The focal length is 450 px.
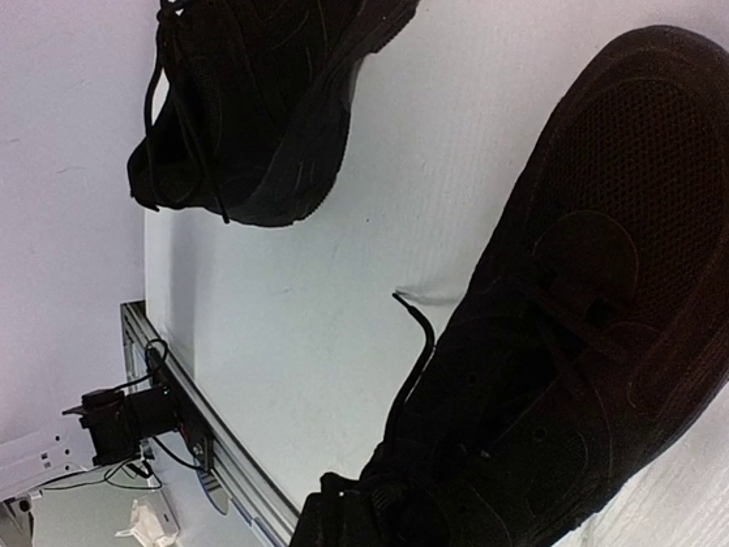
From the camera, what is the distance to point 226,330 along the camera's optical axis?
0.429m

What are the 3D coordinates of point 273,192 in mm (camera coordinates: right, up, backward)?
(-53, 48, -258)

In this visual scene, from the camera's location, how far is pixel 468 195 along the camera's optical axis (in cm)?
21.1

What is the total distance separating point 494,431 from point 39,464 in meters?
0.458

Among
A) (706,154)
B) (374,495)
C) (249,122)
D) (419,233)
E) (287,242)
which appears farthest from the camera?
(287,242)

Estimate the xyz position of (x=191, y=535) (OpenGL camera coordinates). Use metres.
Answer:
(-0.312, -0.482, -0.684)

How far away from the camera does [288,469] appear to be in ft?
1.266

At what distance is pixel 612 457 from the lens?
0.114 m

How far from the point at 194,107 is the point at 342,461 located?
0.864ft

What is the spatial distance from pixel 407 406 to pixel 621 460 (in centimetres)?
7.4

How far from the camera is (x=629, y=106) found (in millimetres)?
98

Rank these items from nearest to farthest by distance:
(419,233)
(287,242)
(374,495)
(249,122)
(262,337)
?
(374,495) → (249,122) → (419,233) → (287,242) → (262,337)

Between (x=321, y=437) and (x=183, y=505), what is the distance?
1.707 ft

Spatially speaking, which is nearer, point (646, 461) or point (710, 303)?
point (710, 303)

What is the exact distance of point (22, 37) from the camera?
37.2 centimetres

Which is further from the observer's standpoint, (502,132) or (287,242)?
(287,242)

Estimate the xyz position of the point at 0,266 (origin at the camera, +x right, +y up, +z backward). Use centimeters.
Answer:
(-48.4, 1.1, -46.2)

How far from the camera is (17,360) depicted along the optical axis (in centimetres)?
52.1

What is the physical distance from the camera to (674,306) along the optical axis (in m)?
0.097

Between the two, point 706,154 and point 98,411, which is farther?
point 98,411

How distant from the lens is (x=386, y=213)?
252mm

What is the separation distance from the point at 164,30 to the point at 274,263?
20.1cm

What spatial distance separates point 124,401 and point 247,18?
466 mm
